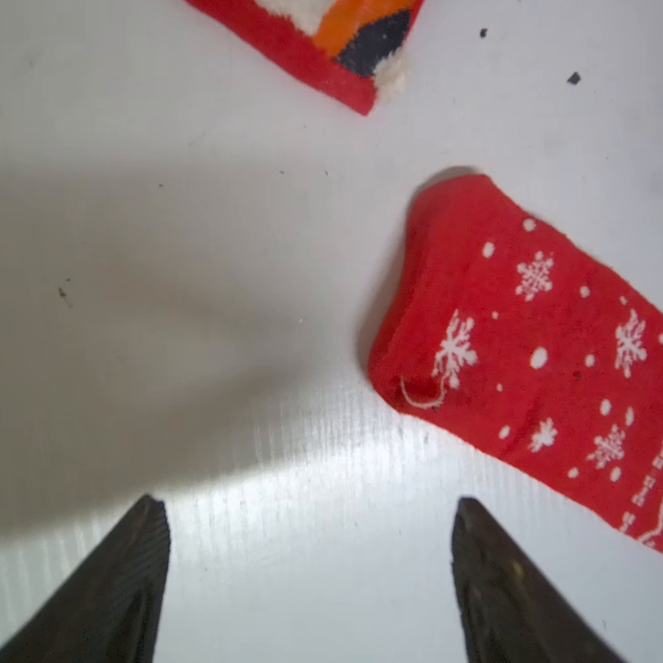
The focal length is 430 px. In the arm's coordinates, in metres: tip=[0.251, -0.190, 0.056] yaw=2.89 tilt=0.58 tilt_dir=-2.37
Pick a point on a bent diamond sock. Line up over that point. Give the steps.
Bent diamond sock: at (523, 348)
Going straight down, the gripper lands at: (265, 447)
Error right in the picture: about 0.094 m
Error up in the picture: about 0.025 m
Picture right, in the arm's axes = (cos(yaw), sin(yaw)) = (cos(2.89), sin(2.89)) = (-0.969, 0.249)
Picture up, in the arm's axes = (-sin(yaw), cos(yaw)) = (-0.249, -0.969)
Move = error right * picture right + error up * picture up = 0.094 * (-0.969, 0.249) + 0.025 * (-0.249, -0.969) = (-0.097, -0.001) m
Target = tip + move = (0.251, -0.190) + (-0.097, -0.001) = (0.154, -0.191) m
Length of the move = sqrt((-0.097)^2 + (-0.001)^2) = 0.097 m
Lined up already (within 0.02 m)? 0.097 >= 0.02, so no
